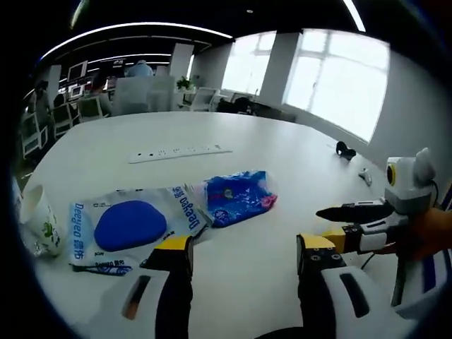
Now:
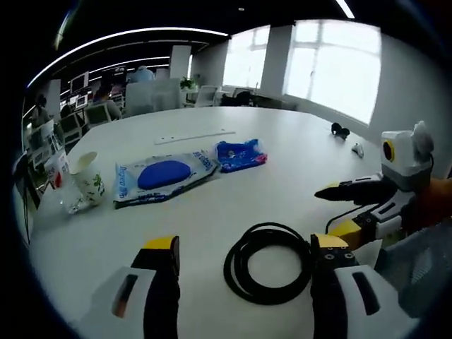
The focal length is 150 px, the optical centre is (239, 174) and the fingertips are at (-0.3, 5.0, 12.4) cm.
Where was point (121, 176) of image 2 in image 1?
[75, 223]
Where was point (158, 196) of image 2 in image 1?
[122, 267]
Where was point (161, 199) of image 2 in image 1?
[125, 272]
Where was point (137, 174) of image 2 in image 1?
[95, 221]
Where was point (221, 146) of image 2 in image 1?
[213, 185]
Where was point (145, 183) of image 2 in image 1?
[104, 241]
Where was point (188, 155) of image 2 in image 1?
[165, 192]
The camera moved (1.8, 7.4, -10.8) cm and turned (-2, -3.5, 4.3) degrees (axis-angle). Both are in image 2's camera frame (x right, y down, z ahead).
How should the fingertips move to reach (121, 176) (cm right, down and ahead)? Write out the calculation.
Match in image 1: (75, 223)
Lens distortion: too large to triangulate
Depth by eye ~ 22.3 cm
Right of the camera ~ -23.0 cm
Down from the camera ~ 0.5 cm
From the fingertips = (right, down, depth) - fingertips = (-23.0, 0.5, 22.3) - (-0.3, 5.0, 12.4) = (-22.7, -4.5, 9.9) cm
If I closed now, would that point be between the fingertips? no
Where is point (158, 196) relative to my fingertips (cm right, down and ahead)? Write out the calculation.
Match in image 1: (122, 267)
Lens distortion: too large to triangulate
Depth by eye ~ 22.4 cm
Right of the camera ~ -13.7 cm
Down from the camera ~ 3.7 cm
From the fingertips = (right, down, depth) - fingertips = (-13.7, 3.7, 22.4) - (-0.3, 5.0, 12.4) = (-13.4, -1.3, 10.0) cm
If I closed now, would that point be between the fingertips? no
